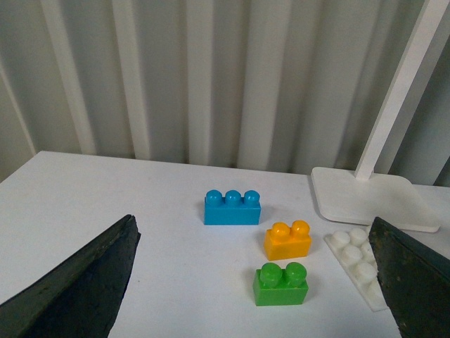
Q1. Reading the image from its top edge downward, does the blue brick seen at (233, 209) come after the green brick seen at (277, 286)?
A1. No.

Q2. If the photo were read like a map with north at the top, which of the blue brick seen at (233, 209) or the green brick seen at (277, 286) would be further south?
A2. The green brick.

